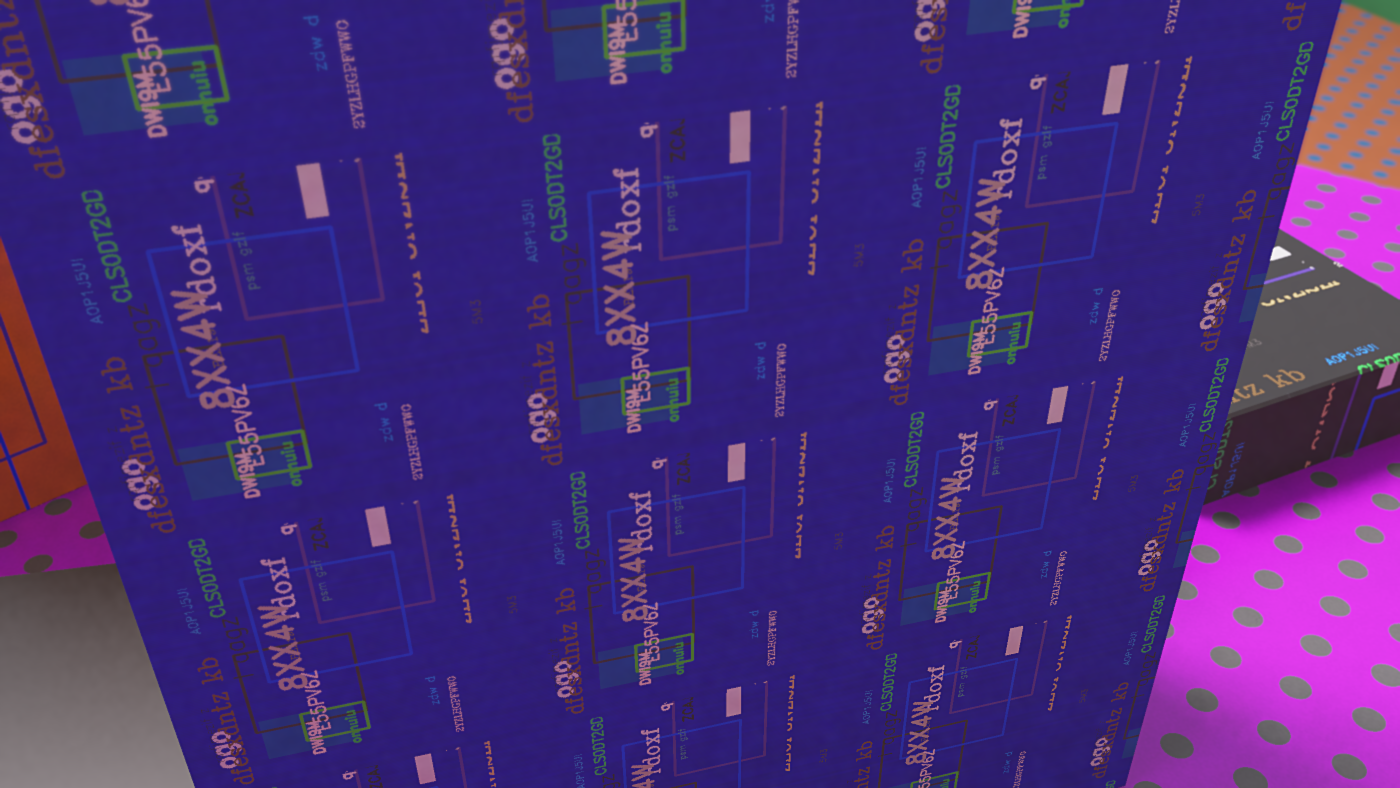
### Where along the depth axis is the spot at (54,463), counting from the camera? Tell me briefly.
Its depth is about 34.5 centimeters.

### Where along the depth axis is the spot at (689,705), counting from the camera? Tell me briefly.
Its depth is about 22.4 centimeters.

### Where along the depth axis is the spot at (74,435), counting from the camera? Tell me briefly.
Its depth is about 16.5 centimeters.

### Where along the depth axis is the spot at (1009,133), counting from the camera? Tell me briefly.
Its depth is about 17.7 centimeters.

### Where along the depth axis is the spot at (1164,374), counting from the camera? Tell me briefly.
Its depth is about 21.0 centimeters.

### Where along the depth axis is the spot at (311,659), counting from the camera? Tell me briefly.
Its depth is about 19.6 centimeters.

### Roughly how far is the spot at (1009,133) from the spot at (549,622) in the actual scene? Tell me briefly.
Best guess: 9.7 centimeters.

